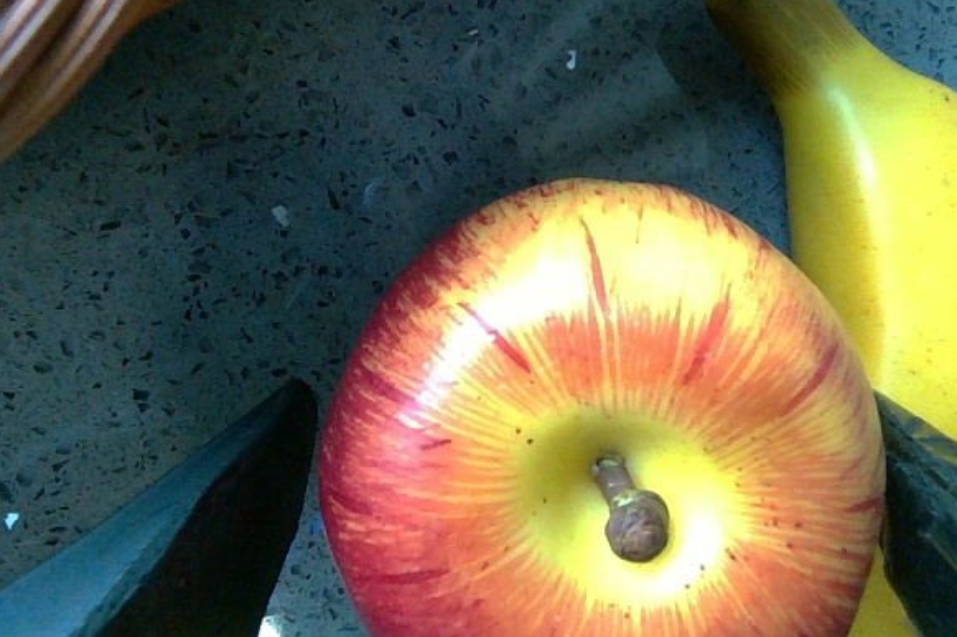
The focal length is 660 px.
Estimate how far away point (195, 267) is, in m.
0.120
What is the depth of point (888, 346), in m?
0.107
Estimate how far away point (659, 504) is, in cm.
7.3
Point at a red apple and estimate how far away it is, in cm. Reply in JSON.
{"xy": [588, 321], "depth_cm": 6.9}
